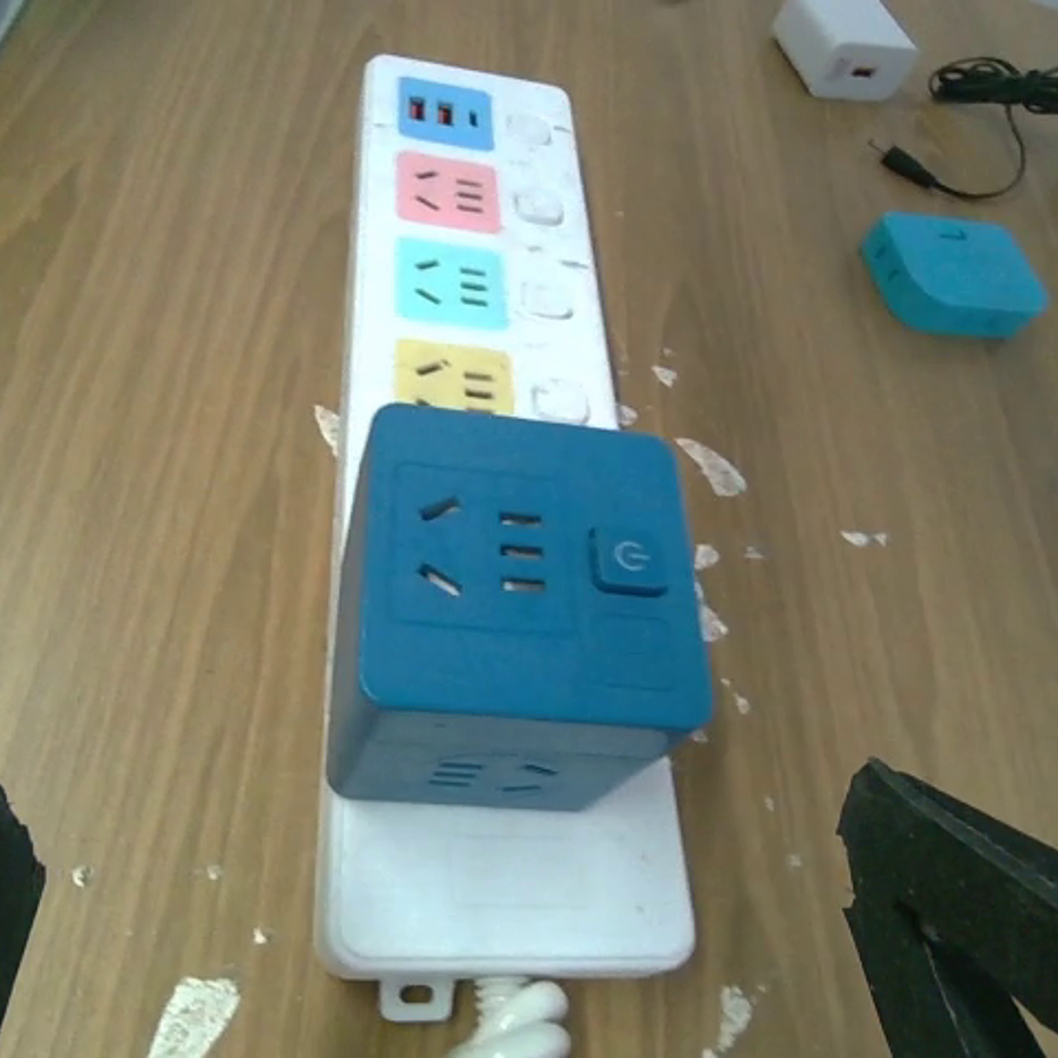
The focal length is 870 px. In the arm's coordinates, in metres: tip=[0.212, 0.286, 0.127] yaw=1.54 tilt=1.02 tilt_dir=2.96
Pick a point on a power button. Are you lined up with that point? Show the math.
Power button: at (629, 556)
Going straight down, the gripper lands at: (335, 927)
Offset right in the image ≈ 0.040 m
Offset up in the image ≈ 0.053 m
Image right, in the arm's axes = (cos(yaw), sin(yaw)) = (cos(1.54), sin(1.54)) = (0.031, 1.000)
Image up, in the arm's axes = (-sin(yaw), cos(yaw)) = (-1.000, 0.031)
Move = offset right · image right + offset up · image up = 0.040 · (0.031, 1.000) + 0.053 · (-1.000, 0.031) = (-0.052, 0.042) m
New position = tip + move = (0.212, 0.286) + (-0.052, 0.042) = (0.160, 0.328) m
Length of the move = √((-0.052)² + 0.042²) = 0.067 m
Lined up (within 0.02 m)? 0.067 ≥ 0.02, so no
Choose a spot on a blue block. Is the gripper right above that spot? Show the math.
Blue block: at (521, 660)
Going straight down, the gripper lands at: (335, 927)
Offset right in the image ≈ 0.021 m
Offset up in the image ≈ 0.033 m
Image right, in the arm's axes = (cos(yaw), sin(yaw)) = (cos(1.54), sin(1.54)) = (0.031, 1.000)
Image up, in the arm's axes = (-sin(yaw), cos(yaw)) = (-1.000, 0.031)
Move = offset right · image right + offset up · image up = 0.021 · (0.031, 1.000) + 0.033 · (-1.000, 0.031) = (-0.032, 0.022) m
New position = tip + move = (0.212, 0.286) + (-0.032, 0.022) = (0.180, 0.308) m
Length of the move = √((-0.032)² + 0.022²) = 0.039 m
Lined up (within 0.02 m)? 0.039 ≥ 0.02, so no
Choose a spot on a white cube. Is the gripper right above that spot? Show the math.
White cube: at (843, 45)
Going straight down, the gripper lands at: (335, 927)
Offset right in the image ≈ 0.220 m
Offset up in the image ≈ 0.382 m
Image right, in the arm's axes = (cos(yaw), sin(yaw)) = (cos(1.54), sin(1.54)) = (0.031, 1.000)
Image up, in the arm's axes = (-sin(yaw), cos(yaw)) = (-1.000, 0.031)
Move = offset right · image right + offset up · image up = 0.220 · (0.031, 1.000) + 0.382 · (-1.000, 0.031) = (-0.375, 0.232) m
New position = tip + move = (0.212, 0.286) + (-0.375, 0.232) = (-0.163, 0.518) m
Length of the move = √((-0.375)² + 0.232²) = 0.441 m
Lined up (within 0.02 m)? 0.441 ≥ 0.02, so no
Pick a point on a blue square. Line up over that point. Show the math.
Blue square: at (446, 115)
Going straight down, the gripper lands at: (335, 927)
Offset right in the image ≈ 0.026 m
Offset up in the image ≈ 0.264 m
Image right, in the arm's axes = (cos(yaw), sin(yaw)) = (cos(1.54), sin(1.54)) = (0.031, 1.000)
Image up, in the arm's axes = (-sin(yaw), cos(yaw)) = (-1.000, 0.031)
Move = offset right · image right + offset up · image up = 0.026 · (0.031, 1.000) + 0.264 · (-1.000, 0.031) = (-0.263, 0.034) m
New position = tip + move = (0.212, 0.286) + (-0.263, 0.034) = (-0.051, 0.320) m
Length of the move = √((-0.263)² + 0.034²) = 0.265 m
Already lined up (within 0.02 m)? 0.265 ≥ 0.02, so no
